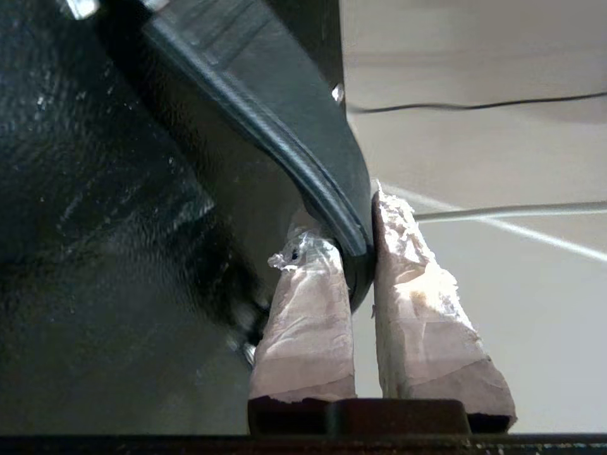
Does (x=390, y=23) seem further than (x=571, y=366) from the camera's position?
No

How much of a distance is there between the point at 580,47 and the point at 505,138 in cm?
11.4

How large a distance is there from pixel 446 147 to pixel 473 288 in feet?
0.566

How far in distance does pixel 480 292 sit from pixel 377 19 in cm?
32.0

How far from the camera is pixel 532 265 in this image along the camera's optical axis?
0.462 metres

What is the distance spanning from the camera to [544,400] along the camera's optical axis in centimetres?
40.3

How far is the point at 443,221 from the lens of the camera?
0.520 meters

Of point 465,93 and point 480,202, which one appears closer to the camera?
point 465,93

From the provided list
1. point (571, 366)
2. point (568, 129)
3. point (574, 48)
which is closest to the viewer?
point (574, 48)

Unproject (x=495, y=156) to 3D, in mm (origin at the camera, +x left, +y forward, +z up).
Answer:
(-189, 392, 70)

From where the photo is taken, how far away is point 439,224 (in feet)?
1.707

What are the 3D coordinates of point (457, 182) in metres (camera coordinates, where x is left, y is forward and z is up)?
(-0.177, 0.461, 0.052)

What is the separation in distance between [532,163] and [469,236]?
5.72 inches

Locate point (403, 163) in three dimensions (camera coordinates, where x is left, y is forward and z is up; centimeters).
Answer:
(-11.9, 48.1, 7.6)

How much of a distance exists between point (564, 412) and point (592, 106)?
298 millimetres

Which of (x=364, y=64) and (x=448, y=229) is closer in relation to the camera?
(x=364, y=64)

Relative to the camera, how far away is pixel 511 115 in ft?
1.104

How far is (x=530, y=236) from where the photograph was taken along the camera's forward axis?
1.562 ft

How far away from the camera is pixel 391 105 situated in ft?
1.302

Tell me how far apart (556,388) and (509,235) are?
17.6 cm

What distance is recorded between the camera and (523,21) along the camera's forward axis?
0.259 meters

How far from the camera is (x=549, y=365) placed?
41.4 cm

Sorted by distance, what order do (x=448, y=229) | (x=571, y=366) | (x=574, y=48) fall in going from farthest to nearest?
(x=448, y=229), (x=571, y=366), (x=574, y=48)
